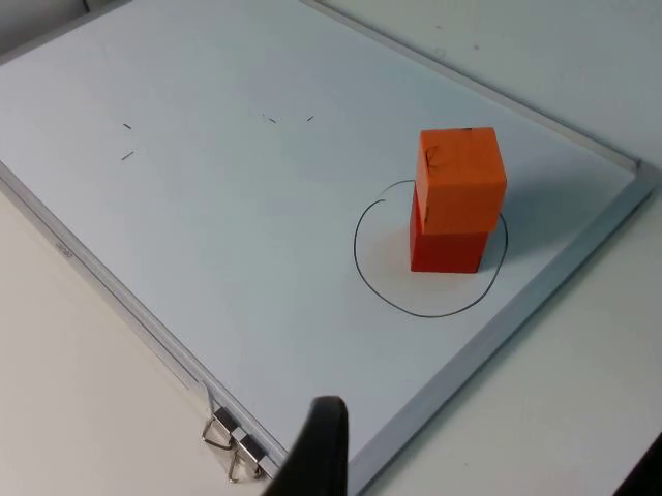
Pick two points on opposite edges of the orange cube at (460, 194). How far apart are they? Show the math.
True span ≈ 7.0 cm
Edge pixels: (459, 129), (462, 232)
Apparent span = √((462 - 459)² + (232 - 129)²) = 103 px
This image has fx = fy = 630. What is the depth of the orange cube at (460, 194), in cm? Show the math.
Depth = focal length · true span / apparent span = 630 · 7.0 / 103 = 42.8 cm
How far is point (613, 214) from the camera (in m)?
0.51
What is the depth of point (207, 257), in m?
0.51
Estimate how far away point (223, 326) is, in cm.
46.5
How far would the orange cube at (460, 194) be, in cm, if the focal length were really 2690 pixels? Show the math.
Depth = focal length · true span / apparent span = 2690 · 7.0 / 103 = 182.8 cm
